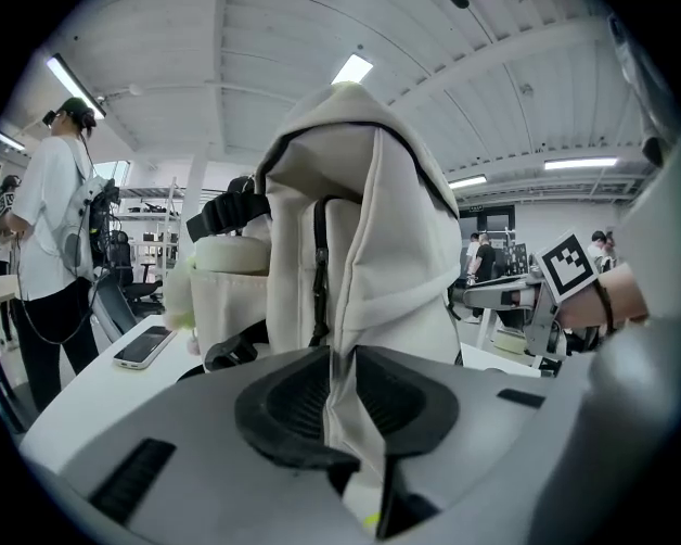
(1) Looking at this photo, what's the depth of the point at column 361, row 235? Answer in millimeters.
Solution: 91 mm
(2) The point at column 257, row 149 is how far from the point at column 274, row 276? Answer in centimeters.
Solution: 343.3 cm
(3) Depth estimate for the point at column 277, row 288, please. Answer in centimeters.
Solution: 11.0 cm
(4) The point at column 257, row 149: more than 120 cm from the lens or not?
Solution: Yes
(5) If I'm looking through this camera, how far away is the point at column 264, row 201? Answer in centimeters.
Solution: 12.7 cm
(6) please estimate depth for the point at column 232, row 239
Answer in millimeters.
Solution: 117 mm
